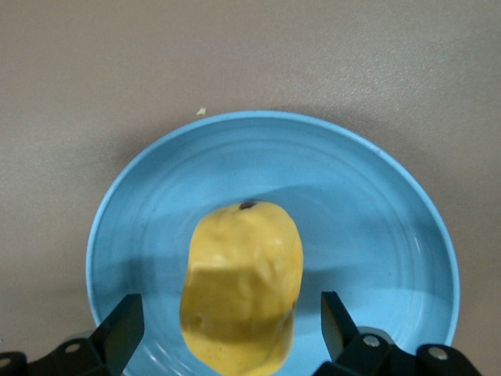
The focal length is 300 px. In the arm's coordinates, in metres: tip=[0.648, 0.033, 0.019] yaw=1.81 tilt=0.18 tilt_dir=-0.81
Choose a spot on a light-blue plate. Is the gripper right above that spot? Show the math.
Light-blue plate: pixel (369, 212)
Where the gripper would land: (232, 299)
Error right in the image ≈ 0.071 m
Error up in the image ≈ 0.047 m
Image right, in the arm's axes = (cos(yaw), sin(yaw)) = (cos(1.81), sin(1.81)) = (-0.237, 0.972)
Image up, in the arm's axes = (-sin(yaw), cos(yaw)) = (-0.972, -0.237)
Move = error right × image right + error up × image up = 0.071 × (-0.237, 0.972) + 0.047 × (-0.972, -0.237) = (-0.063, 0.058) m
Target = tip + move = (0.648, 0.033) + (-0.063, 0.058) = (0.585, 0.091) m
Length of the move = √((-0.063)² + 0.058²) = 0.086 m
Lined up (within 0.02 m)? 0.086 ≥ 0.02, so no
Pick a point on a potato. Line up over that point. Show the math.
Potato: pixel (243, 283)
Where the gripper would land: (232, 299)
Error right in the image ≈ 0.011 m
Error up in the image ≈ 0.024 m
Image right, in the arm's axes = (cos(yaw), sin(yaw)) = (cos(1.81), sin(1.81)) = (-0.237, 0.972)
Image up, in the arm's axes = (-sin(yaw), cos(yaw)) = (-0.972, -0.237)
Move = error right × image right + error up × image up = 0.011 × (-0.237, 0.972) + 0.024 × (-0.972, -0.237) = (-0.026, 0.005) m
Target = tip + move = (0.648, 0.033) + (-0.026, 0.005) = (0.622, 0.038) m
Length of the move = √((-0.026)² + 0.005²) = 0.026 m
Lined up already (within 0.02 m)? 0.026 ≥ 0.02, so no
